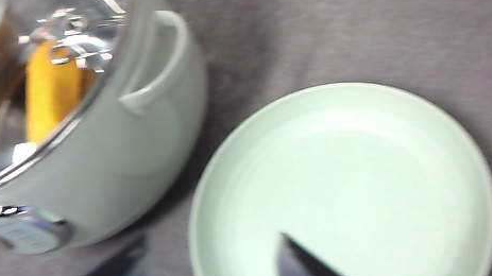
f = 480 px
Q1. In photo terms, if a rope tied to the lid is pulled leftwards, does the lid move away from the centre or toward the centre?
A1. away from the centre

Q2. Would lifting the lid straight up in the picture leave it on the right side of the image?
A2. no

